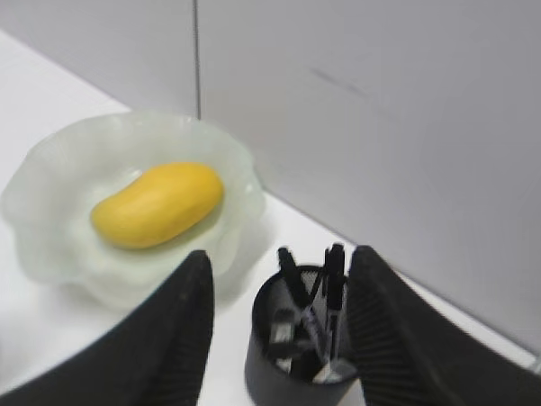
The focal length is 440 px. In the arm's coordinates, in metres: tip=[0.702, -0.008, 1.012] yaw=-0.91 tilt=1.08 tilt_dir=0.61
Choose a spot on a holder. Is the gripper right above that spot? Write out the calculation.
Holder: pixel (300, 354)
Where the gripper would land: below the picture
Gap right in the picture: about 0.026 m
Gap up in the picture: about 0.025 m
Picture right, in the arm's axes = (cos(yaw), sin(yaw)) = (cos(-0.91), sin(-0.91)) = (0.614, -0.790)
Picture up, in the arm's axes = (-sin(yaw), cos(yaw)) = (0.790, 0.614)
Move = gap right * picture right + gap up * picture up = 0.026 * (0.614, -0.790) + 0.025 * (0.790, 0.614) = (0.036, -0.005) m
Goal = tip + move = (0.702, -0.008) + (0.036, -0.005) = (0.738, -0.013) m
Length of the move = sqrt(0.036^2 + (-0.005)^2) = 0.036 m
Lined up (within 0.02 m)? 0.036 >= 0.02, so no
